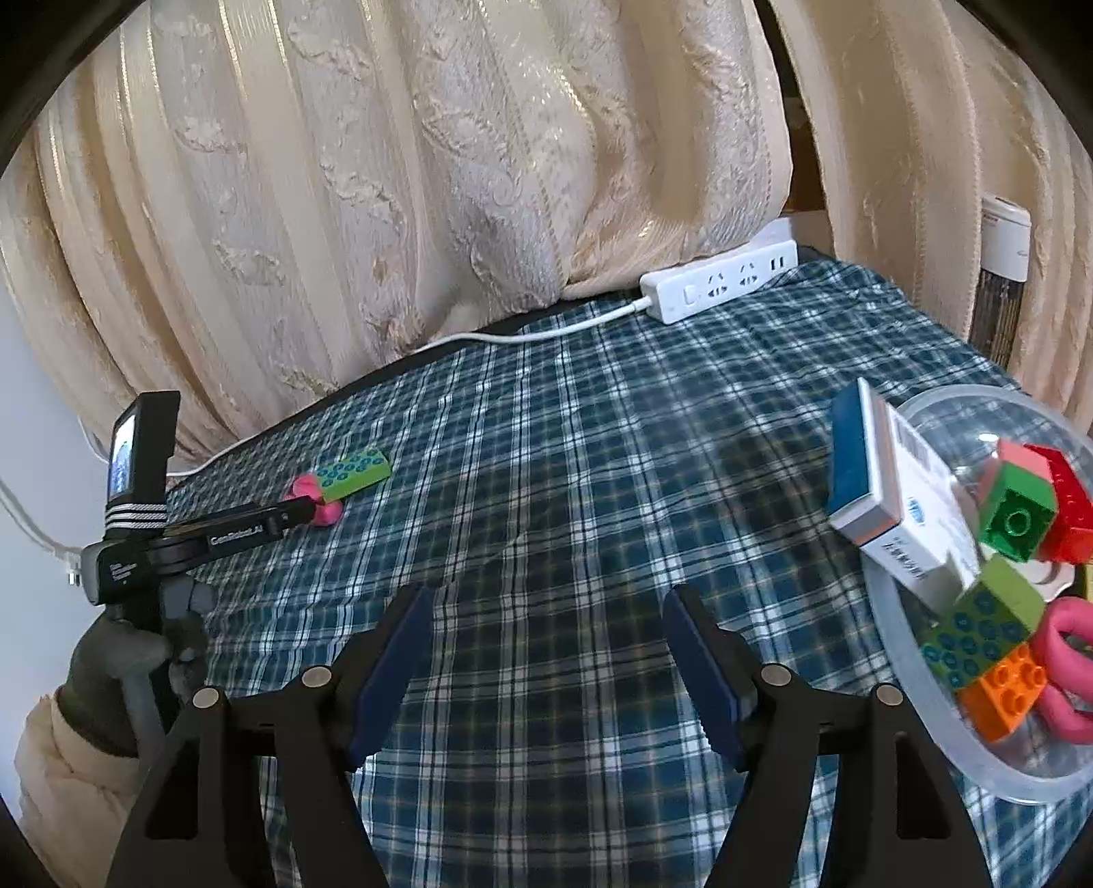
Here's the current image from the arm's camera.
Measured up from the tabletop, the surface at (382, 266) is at 0.127 m.
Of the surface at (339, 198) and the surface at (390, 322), the surface at (390, 322) is lower.
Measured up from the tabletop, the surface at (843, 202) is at 0.070 m.
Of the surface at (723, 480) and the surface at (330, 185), the surface at (330, 185) is higher.
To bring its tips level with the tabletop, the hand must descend 0.060 m.
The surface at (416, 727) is 0.000 m above the tabletop.
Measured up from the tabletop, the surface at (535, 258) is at 0.079 m.
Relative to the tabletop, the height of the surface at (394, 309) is 0.072 m.
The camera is 0.171 m above the tabletop.
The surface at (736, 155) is 0.144 m above the tabletop.
